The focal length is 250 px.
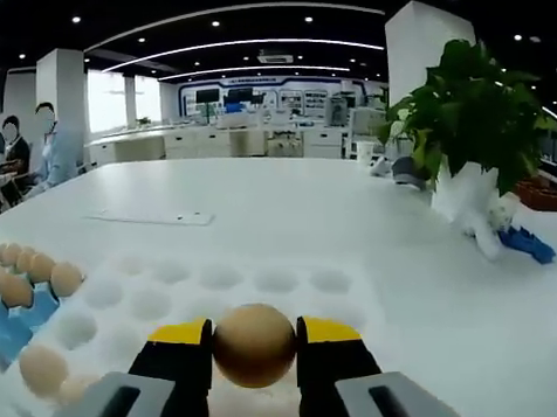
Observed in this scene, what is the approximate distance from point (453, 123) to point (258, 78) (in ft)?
19.73

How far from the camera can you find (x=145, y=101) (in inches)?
205.91

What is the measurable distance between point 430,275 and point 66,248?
0.56 meters

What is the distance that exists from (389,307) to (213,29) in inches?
208.04

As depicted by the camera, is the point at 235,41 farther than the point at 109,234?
Yes

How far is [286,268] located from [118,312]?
16.8 centimetres

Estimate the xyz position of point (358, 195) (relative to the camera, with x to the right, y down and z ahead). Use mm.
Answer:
(190, -30, 563)

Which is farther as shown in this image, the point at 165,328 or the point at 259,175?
the point at 259,175

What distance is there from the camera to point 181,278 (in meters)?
0.23

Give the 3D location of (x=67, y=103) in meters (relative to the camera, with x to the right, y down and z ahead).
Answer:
(-3.577, -1.827, 2.781)

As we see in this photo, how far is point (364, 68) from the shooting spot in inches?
210.76

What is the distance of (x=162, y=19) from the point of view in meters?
2.86

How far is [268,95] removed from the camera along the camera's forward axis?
18.038 ft

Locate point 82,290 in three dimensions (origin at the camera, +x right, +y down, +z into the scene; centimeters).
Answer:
(-19.4, 8.5, 18.1)

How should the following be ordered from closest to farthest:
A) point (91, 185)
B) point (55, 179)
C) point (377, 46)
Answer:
1. point (91, 185)
2. point (55, 179)
3. point (377, 46)

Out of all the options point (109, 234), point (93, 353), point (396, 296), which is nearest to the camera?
point (93, 353)

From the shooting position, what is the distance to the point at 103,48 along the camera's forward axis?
11.085 feet

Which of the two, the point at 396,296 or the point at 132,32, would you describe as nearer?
the point at 396,296

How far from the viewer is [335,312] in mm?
189

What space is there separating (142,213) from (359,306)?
442 millimetres

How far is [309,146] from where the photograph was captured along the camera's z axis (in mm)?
2648

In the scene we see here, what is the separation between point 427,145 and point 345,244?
22.0 cm

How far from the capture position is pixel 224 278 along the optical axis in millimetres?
231
